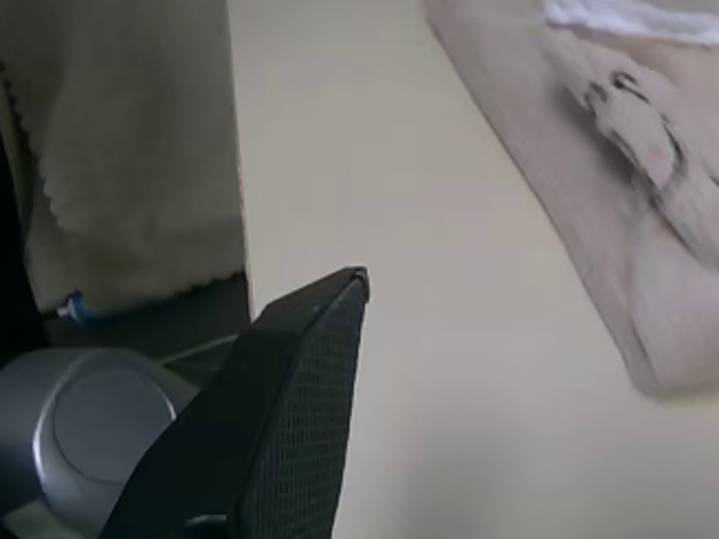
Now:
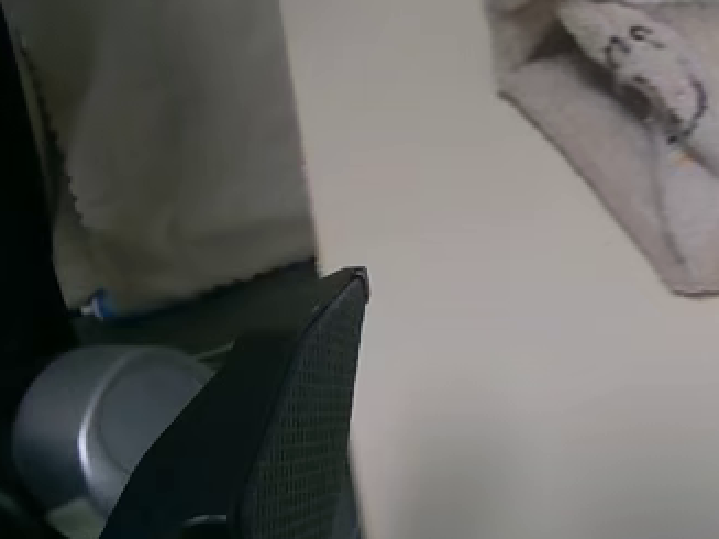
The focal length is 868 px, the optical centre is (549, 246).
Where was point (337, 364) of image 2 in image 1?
on the gripper
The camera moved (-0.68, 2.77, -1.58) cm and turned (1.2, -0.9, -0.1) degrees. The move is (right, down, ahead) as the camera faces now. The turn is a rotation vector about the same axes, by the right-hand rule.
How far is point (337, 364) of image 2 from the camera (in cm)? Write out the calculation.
In image 1: it moves with the camera, so can't triangulate
Depth ≈ 11.3 cm
